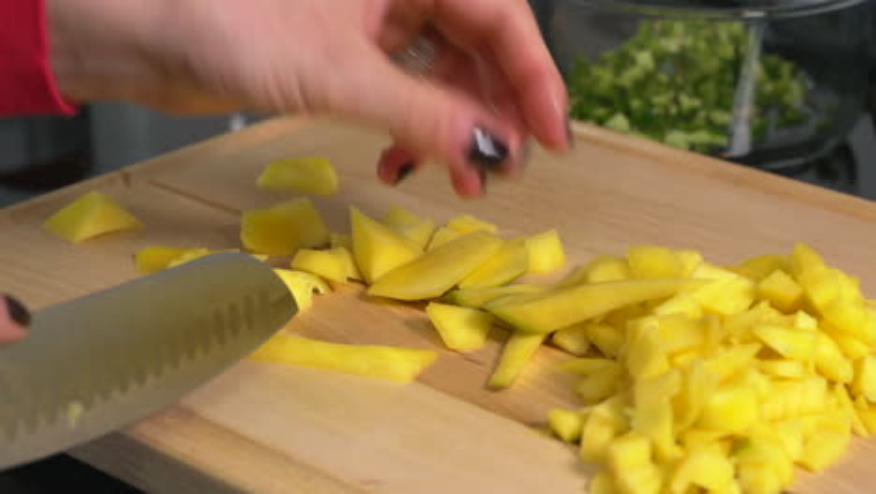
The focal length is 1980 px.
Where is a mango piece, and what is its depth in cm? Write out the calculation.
Location: (579, 302)
Edge pixels: (487, 309), (697, 281)
Apparent size = √((697 − 487)² + (309 − 281)²) = 212 px
Actual size ≈ 7.2 cm
Distance = focal length × actual size / apparent size = 1980 × 7.2 / 212 = 67.2 cm
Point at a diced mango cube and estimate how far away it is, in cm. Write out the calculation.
Location: (90, 217)
Edge pixels: (43, 225), (135, 217)
Apparent size = √((135 − 43)² + (225 − 217)²) = 92 px
Actual size ≈ 3.5 cm
Distance = focal length × actual size / apparent size = 1980 × 3.5 / 92 = 75.3 cm
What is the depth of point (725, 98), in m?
0.838
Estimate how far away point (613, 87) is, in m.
0.860
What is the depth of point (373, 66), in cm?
63.0
